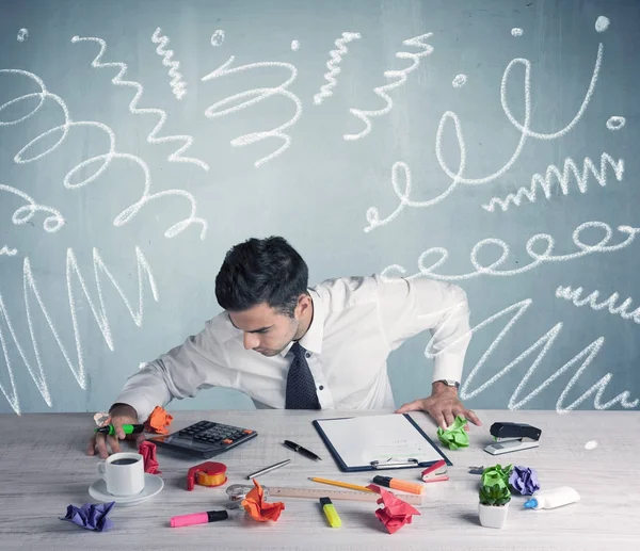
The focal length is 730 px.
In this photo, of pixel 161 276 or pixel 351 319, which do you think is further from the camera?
pixel 161 276

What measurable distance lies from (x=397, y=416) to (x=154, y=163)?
181 centimetres

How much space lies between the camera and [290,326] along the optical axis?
198 cm

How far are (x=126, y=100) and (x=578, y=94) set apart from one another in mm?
1948

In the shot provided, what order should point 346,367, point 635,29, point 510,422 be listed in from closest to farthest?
1. point 510,422
2. point 346,367
3. point 635,29

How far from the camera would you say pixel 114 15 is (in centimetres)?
310

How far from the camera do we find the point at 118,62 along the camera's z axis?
3123mm

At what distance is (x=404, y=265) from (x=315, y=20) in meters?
1.12

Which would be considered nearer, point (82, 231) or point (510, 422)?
point (510, 422)

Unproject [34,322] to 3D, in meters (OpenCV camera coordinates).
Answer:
(-1.27, 0.21, 3.23)

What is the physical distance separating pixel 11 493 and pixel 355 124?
218 cm

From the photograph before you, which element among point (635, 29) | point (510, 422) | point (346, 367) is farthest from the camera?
point (635, 29)

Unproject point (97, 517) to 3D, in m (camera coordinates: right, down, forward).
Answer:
(-0.39, 0.42, 1.26)

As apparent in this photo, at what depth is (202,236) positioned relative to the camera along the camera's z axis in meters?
3.19

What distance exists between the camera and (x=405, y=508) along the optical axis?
127 cm

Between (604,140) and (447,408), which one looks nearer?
(447,408)

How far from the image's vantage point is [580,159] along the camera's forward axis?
10.4 feet

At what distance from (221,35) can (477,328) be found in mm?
1689

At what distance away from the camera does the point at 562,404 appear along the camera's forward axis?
330cm

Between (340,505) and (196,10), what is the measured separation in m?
2.41

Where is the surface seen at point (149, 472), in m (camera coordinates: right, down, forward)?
(-0.35, 0.41, 1.50)

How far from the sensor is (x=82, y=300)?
321 centimetres

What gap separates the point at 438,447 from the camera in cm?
163
